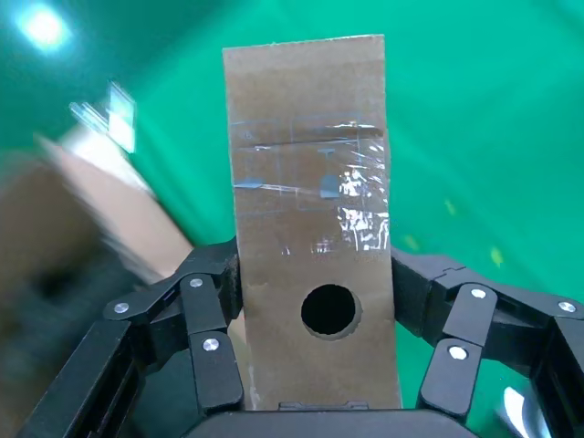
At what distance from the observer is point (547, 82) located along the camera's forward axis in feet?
1.54

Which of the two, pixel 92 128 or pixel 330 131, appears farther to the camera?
pixel 92 128

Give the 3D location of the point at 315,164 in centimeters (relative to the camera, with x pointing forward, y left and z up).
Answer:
(13.4, -0.8, 1.8)

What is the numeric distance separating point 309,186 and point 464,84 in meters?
0.41

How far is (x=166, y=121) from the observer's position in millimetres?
451

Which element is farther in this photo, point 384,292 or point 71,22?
point 71,22

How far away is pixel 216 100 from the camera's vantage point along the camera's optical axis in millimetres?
453

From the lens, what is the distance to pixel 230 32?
0.45 m

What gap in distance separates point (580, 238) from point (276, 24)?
0.43 m

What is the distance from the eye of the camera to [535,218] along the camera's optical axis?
1.543ft

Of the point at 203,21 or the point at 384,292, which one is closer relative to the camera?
the point at 384,292

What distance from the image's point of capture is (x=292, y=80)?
13.2 centimetres

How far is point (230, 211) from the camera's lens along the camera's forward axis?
17.98 inches

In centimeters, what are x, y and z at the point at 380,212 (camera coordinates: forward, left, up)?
(13.5, -3.0, 0.2)

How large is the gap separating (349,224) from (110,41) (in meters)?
0.44

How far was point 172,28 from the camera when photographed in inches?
17.68

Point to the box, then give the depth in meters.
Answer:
(316,274), 0.138 meters

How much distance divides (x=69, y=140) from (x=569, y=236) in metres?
0.59
